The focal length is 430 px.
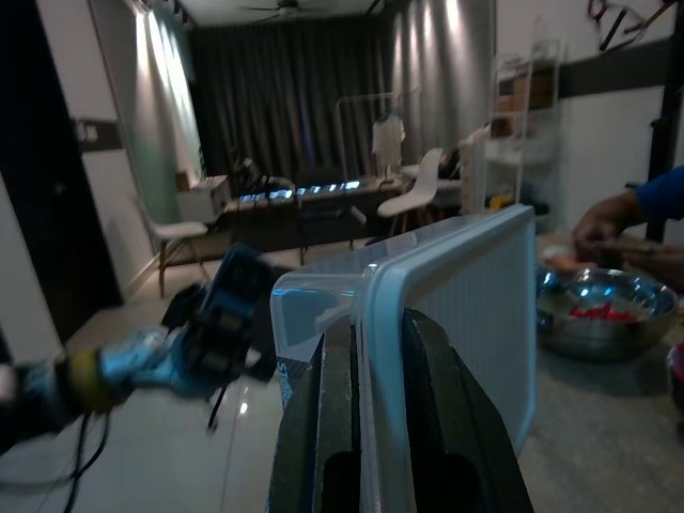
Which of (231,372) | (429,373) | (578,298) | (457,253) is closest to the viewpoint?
(429,373)

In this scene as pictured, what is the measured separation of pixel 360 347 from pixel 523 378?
0.169 m

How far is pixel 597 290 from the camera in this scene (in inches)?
25.88

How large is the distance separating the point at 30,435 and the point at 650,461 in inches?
21.64

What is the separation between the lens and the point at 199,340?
1.147 feet

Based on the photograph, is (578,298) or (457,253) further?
(578,298)

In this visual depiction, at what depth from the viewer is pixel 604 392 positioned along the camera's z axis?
19.39 inches

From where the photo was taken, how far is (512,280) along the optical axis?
8.59 inches

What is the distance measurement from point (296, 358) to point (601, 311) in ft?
2.094

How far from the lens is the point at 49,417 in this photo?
374mm

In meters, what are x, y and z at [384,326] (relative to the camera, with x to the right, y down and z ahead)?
(0.010, 0.018, 0.102)

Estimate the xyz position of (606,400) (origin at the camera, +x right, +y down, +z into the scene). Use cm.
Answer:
(29.6, 17.0, 48.1)

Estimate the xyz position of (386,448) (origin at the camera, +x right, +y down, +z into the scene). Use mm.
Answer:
(11, 47, 103)

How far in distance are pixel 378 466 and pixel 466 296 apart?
0.081 meters

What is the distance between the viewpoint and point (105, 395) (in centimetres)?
38.5

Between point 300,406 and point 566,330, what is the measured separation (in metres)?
0.569

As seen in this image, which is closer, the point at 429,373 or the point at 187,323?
the point at 429,373

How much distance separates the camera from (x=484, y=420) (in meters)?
0.072

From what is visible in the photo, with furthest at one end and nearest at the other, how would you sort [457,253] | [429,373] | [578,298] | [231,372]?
[578,298] > [231,372] > [457,253] > [429,373]

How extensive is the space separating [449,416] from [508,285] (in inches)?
6.13

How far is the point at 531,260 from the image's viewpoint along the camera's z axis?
0.243 meters

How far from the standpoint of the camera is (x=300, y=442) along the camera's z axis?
0.068 meters

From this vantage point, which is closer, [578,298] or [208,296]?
[208,296]
